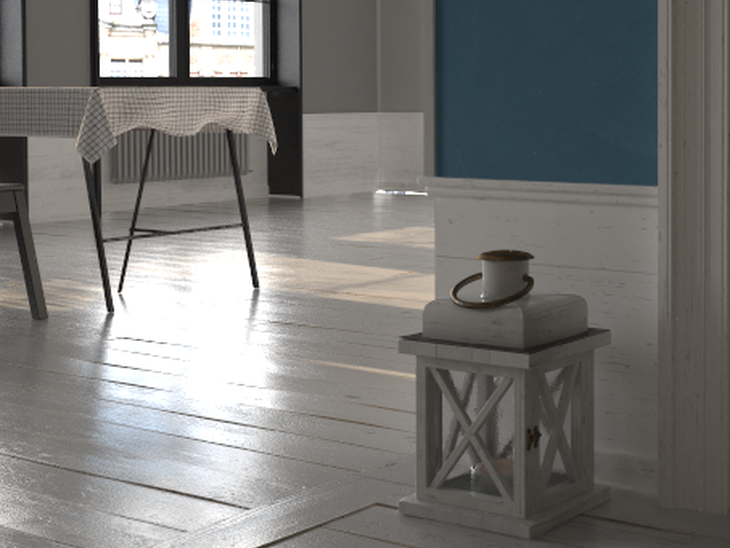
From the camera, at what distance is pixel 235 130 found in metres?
5.57

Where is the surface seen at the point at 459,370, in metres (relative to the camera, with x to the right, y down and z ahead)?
(0.17, 0.17, 2.58)

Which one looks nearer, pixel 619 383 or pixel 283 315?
pixel 619 383

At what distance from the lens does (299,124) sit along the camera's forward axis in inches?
399

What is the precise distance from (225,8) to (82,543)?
50.5m

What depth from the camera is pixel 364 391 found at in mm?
3732

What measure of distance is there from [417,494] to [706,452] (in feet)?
1.76

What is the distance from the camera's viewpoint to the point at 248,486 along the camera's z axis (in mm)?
2880

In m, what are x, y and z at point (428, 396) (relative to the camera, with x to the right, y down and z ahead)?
(0.12, 0.22, 2.64)

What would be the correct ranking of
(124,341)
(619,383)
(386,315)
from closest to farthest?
(619,383) → (124,341) → (386,315)

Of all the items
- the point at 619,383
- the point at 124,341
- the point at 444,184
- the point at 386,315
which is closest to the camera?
the point at 619,383

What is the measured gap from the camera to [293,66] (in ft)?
33.1

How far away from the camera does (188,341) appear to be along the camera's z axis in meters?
4.51

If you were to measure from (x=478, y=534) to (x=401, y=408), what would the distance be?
1.00 m

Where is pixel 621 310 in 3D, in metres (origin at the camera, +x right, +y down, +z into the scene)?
(0.49, 0.07, 2.72)

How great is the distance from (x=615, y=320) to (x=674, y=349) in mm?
162

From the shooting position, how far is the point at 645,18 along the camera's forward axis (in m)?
2.62

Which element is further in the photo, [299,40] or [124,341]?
[299,40]

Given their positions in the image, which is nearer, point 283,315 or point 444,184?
point 444,184

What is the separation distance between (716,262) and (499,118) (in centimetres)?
57

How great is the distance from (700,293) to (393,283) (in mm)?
3197

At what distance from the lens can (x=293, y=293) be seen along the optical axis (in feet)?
18.1

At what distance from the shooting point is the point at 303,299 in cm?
533
